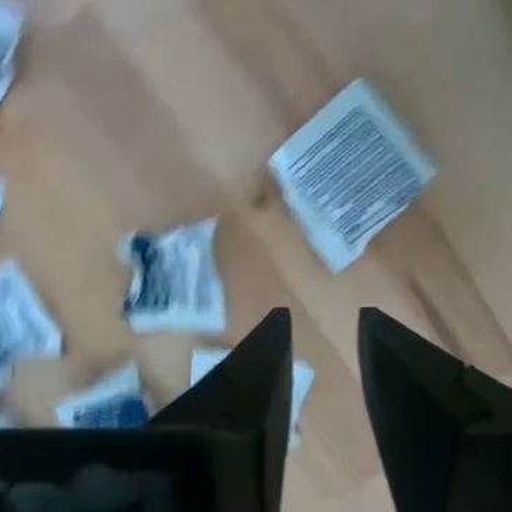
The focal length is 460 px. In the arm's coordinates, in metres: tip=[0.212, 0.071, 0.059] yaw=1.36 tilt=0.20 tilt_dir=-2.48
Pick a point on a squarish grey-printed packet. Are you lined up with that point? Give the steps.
Squarish grey-printed packet: at (353, 171)
Going straight down, the gripper lands at: (347, 260)
Offset right in the picture: about 0.001 m
Offset up in the picture: about 0.033 m
Picture right, in the arm's axes = (cos(yaw), sin(yaw)) = (cos(1.36), sin(1.36)) = (0.209, 0.978)
Picture up, in the arm's axes = (-sin(yaw), cos(yaw)) = (-0.978, 0.209)
Move = offset right * picture right + offset up * picture up = 0.001 * (0.209, 0.978) + 0.033 * (-0.978, 0.209) = (-0.032, 0.008) m
Target = tip + move = (0.212, 0.071) + (-0.032, 0.008) = (0.180, 0.079) m
Length of the move = sqrt((-0.032)^2 + 0.008^2) = 0.033 m
Lined up (within 0.02 m)? 0.033 >= 0.02, so no
